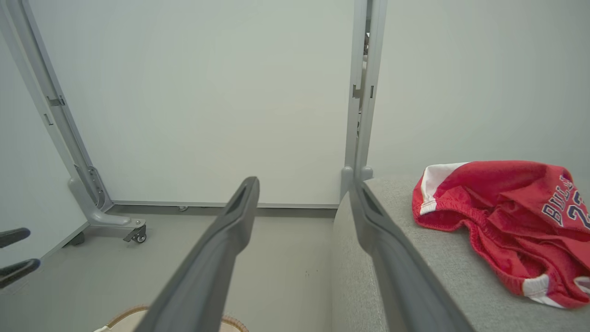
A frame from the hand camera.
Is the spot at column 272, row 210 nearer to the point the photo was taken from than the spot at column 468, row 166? no
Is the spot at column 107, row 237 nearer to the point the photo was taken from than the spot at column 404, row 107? no
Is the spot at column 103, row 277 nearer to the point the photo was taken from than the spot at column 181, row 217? yes
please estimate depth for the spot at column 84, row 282 It's about 66.4 cm away.
